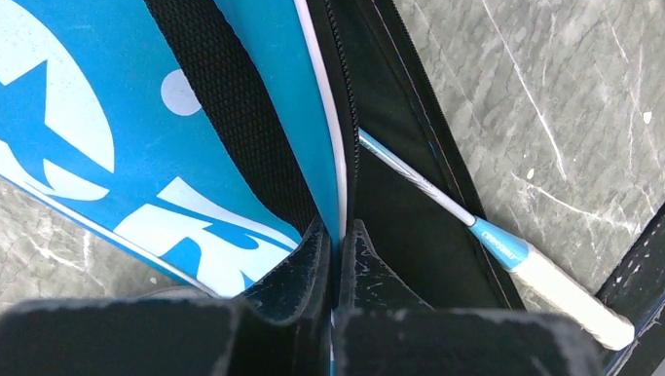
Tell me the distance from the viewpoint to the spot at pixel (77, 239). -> About 10 inches
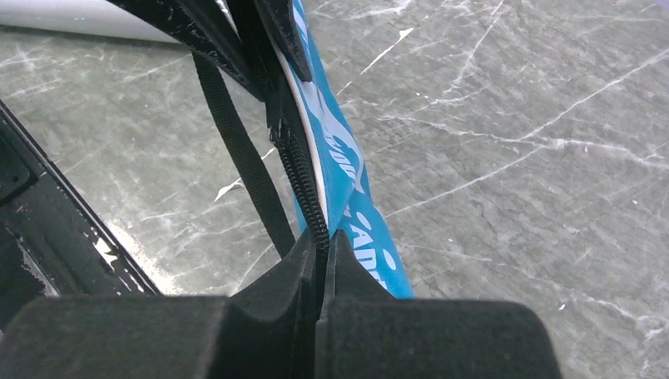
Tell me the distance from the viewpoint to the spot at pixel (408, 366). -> About 1 inch
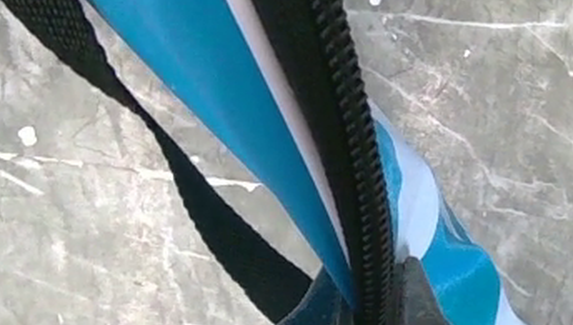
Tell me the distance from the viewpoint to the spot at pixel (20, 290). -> About 12 inches
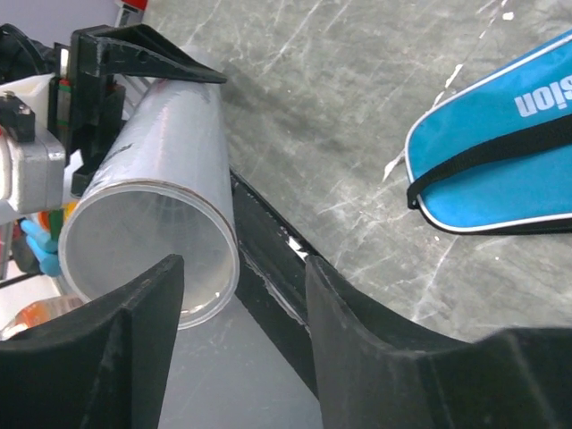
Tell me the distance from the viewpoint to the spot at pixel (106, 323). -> About 3 inches
